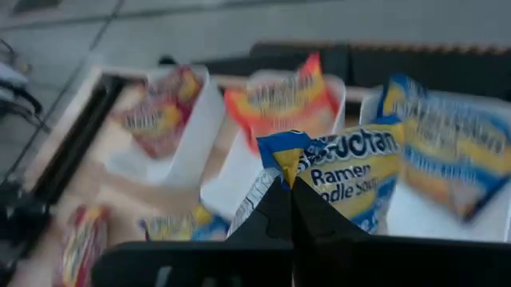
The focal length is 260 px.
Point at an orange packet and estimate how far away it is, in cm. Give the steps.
Pixel: (288, 104)
Opposite edges: (241, 126), (328, 90)
Span in pixels = √((328 - 241)² + (126 - 90)²) = 94 px
Actual span ≈ 12.4 cm
Depth = focal length · actual span / span in pixels = 260 · 12.4 / 94 = 34.3 cm
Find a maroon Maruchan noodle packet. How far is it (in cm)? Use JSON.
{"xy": [84, 242], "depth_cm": 40.9}
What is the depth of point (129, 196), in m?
0.477
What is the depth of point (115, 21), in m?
2.643
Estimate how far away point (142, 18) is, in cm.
245.8
